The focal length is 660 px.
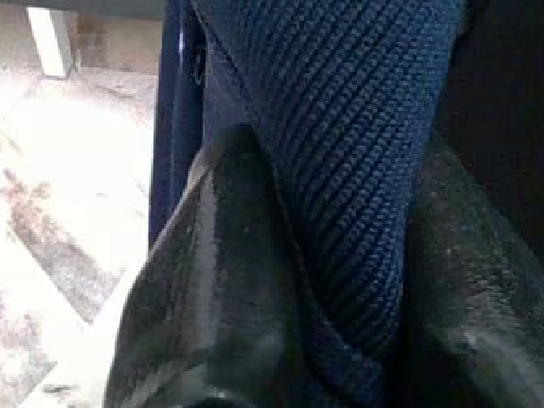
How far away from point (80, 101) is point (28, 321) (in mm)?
380

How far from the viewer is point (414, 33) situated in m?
0.06

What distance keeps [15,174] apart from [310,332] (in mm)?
959

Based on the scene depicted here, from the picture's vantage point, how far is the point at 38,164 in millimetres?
950

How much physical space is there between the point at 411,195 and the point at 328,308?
14 mm

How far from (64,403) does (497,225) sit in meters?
0.78

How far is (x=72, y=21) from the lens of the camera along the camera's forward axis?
107.1cm

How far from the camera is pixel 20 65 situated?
3.477 feet

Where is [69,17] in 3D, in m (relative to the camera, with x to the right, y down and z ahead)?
(-0.335, -0.308, 1.035)

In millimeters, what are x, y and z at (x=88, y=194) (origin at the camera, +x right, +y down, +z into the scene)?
(-268, -15, 929)

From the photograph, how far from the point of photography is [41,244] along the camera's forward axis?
34.50 inches

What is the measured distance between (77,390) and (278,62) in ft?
2.57

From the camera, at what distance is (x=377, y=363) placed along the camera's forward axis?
0.06 metres

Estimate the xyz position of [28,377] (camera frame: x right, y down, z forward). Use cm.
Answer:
(-29.6, 21.0, 77.7)

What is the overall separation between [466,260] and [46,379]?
80.1cm

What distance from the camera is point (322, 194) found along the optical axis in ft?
0.20

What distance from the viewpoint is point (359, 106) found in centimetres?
6.0

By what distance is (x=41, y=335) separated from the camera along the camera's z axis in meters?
0.81
